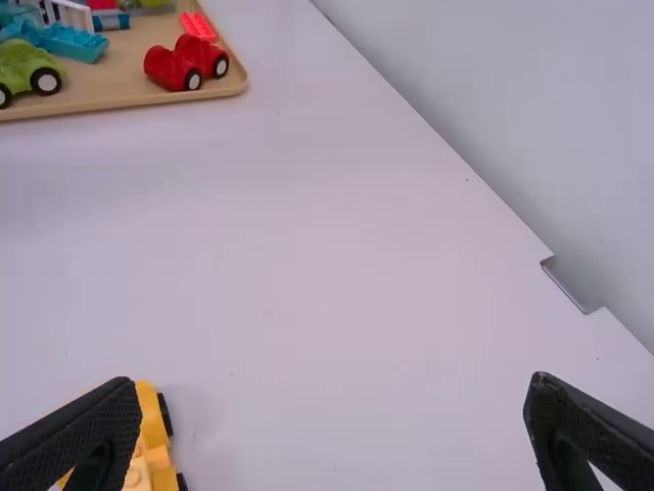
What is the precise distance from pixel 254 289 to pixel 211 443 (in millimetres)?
116

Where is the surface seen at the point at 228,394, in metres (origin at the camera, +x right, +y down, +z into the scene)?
(-0.067, 0.096, 0.267)

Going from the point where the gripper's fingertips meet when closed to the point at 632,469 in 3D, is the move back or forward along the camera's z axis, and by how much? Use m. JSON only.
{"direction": "back", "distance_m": 0.033}

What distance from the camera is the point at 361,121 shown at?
0.498 m

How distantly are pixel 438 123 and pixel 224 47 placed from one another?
0.305 meters

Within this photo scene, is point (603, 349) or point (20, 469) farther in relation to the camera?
point (603, 349)

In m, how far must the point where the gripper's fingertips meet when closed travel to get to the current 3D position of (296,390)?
0.195

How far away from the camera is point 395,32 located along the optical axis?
566 millimetres

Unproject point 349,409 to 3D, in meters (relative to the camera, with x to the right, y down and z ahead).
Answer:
(0.015, 0.110, 0.277)

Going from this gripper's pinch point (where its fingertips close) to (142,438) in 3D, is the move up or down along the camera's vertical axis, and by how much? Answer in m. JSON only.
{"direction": "down", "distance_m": 0.066}

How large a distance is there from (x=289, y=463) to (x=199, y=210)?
22.2 cm

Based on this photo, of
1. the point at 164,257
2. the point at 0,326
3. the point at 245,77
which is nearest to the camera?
the point at 0,326

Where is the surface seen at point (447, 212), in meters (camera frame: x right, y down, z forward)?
(0.126, -0.040, 0.425)

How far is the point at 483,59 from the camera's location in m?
0.457

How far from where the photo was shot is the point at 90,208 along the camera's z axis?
33.8 cm

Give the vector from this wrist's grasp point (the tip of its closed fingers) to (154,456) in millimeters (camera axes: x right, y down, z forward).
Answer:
(-90, 71, 110)

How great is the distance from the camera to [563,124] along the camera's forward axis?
1.308ft

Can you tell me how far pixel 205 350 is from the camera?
283 millimetres

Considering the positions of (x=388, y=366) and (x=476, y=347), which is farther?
(x=476, y=347)

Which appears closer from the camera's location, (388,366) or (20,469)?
(20,469)

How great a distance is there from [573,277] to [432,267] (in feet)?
0.525

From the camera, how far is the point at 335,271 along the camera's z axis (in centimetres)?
34.8

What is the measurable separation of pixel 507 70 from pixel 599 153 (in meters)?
0.136

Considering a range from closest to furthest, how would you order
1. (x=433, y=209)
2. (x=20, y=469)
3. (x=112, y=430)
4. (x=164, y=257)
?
1. (x=20, y=469)
2. (x=112, y=430)
3. (x=164, y=257)
4. (x=433, y=209)

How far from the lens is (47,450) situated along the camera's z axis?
66mm

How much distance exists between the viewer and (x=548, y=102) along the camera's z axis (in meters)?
0.407

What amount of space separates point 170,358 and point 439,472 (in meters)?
0.197
